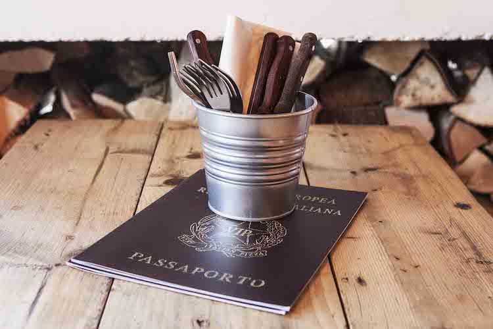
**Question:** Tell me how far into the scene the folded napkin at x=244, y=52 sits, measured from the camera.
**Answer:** That's 92 cm.

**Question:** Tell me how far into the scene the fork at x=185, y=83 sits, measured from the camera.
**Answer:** That's 89 cm.

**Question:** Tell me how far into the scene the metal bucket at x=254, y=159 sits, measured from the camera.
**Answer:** That's 88 cm.

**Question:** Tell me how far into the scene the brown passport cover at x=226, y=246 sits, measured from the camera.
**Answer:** That's 86 cm.

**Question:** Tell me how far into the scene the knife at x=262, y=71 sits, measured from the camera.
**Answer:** That's 90 cm.

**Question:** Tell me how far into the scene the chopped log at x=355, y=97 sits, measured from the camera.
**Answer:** That's 153 cm.

